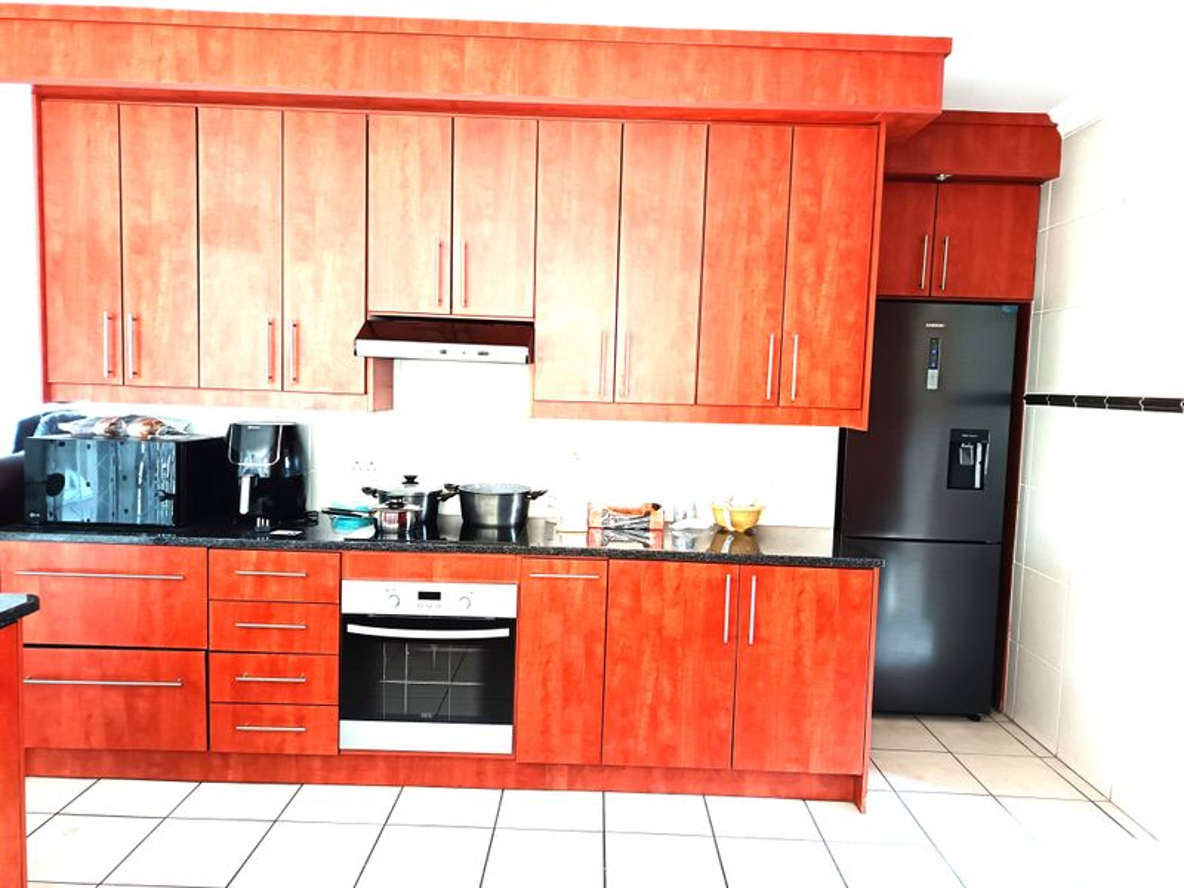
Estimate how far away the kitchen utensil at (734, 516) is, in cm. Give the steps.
Edge pixels: (710, 509), (762, 513)
Physical size ≈ 20.0 cm
Size in pixels = √((762 - 710)² + (513 - 509)²) = 52 px
Focal length ≈ 820 px
Distance = focal length × physical size / size in pixels = 820 × 20.0 / 52 = 315.4 cm
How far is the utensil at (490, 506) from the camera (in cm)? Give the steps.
Edge pixels: (447, 488), (546, 490)
Physical size ≈ 37.9 cm
Size in pixels = √((546 - 447)² + (490 - 488)²) = 99 px
Distance = focal length × physical size / size in pixels = 820 × 37.9 / 99 = 313.9 cm
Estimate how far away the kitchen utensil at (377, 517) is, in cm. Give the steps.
Edge pixels: (321, 512), (423, 521)
Physical size ≈ 37.2 cm
Size in pixels = √((423 - 321)² + (521 - 512)²) = 102 px
Distance = focal length × physical size / size in pixels = 820 × 37.2 / 102 = 299.1 cm
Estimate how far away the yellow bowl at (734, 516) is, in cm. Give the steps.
Edge pixels: (710, 508), (763, 509)
Physical size ≈ 20.3 cm
Size in pixels = √((763 - 710)² + (509 - 508)²) = 53 px
Distance = focal length × physical size / size in pixels = 820 × 20.3 / 53 = 314.1 cm
